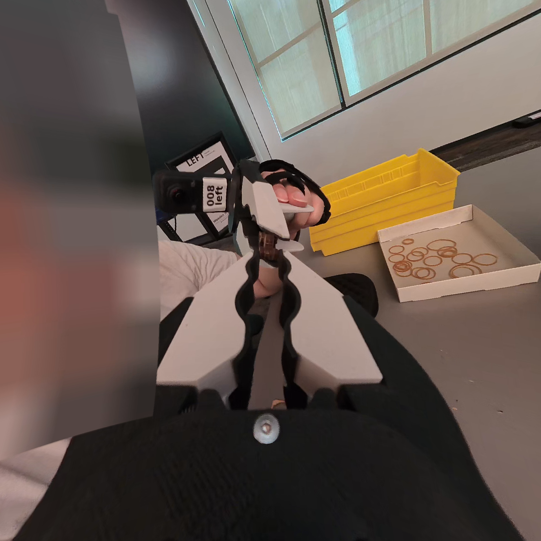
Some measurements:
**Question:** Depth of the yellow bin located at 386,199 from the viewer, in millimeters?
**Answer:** 446 mm.

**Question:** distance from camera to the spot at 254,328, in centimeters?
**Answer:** 64.4 cm.

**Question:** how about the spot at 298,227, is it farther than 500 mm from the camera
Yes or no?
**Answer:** No.

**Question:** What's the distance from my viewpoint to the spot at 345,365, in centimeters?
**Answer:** 6.8 cm.

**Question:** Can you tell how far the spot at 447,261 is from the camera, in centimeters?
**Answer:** 39.5 cm.

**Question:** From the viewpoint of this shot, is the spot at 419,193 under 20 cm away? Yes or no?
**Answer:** No.

